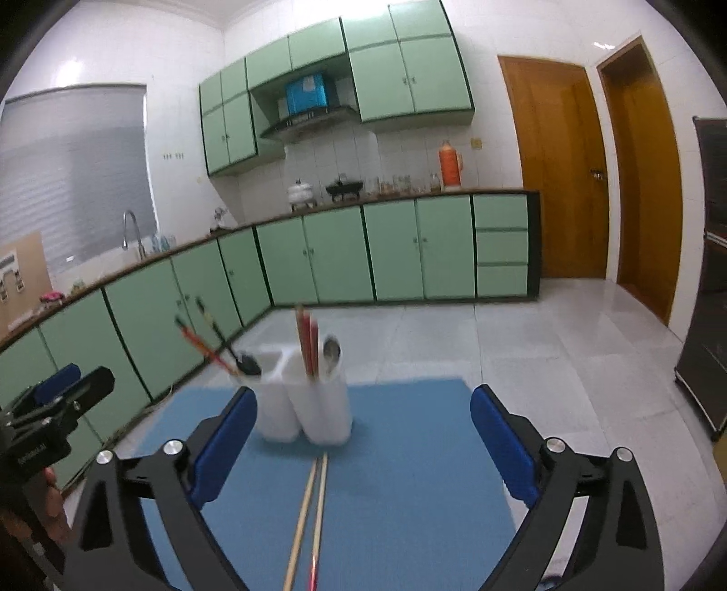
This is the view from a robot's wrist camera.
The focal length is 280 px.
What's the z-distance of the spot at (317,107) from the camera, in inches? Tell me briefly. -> The camera sees the spot at (317,107) at a depth of 63.0 inches.
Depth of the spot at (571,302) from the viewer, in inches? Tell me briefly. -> The distance between the lens and the spot at (571,302) is 62.3 inches.
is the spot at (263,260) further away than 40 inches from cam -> Yes.
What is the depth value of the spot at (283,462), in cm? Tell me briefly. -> Seen from the camera, the spot at (283,462) lies at a depth of 32.2 centimetres.
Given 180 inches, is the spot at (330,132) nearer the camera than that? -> Yes.
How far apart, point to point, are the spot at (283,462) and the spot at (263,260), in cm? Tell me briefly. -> Taking depth into account, the spot at (283,462) and the spot at (263,260) are 208.6 centimetres apart.
